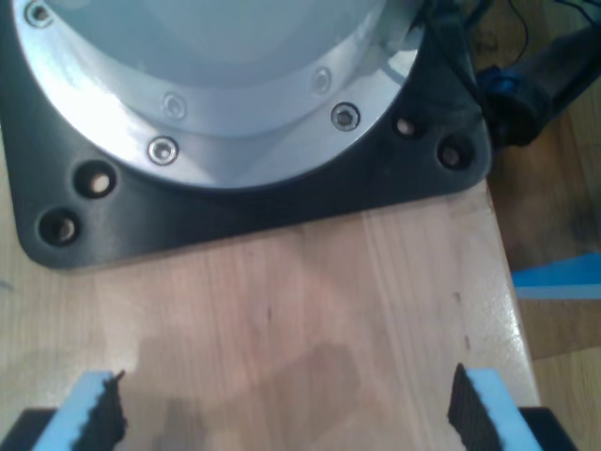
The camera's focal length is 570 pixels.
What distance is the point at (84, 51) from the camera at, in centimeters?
Depth: 15.3 cm.
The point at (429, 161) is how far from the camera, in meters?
It's about 0.185 m away.
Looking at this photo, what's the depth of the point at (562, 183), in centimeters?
104.3 cm from the camera.
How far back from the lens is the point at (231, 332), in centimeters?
The camera is 17.8 cm from the point at (231, 332).
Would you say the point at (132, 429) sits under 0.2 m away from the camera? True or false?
True.
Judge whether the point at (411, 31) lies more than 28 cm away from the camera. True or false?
False.
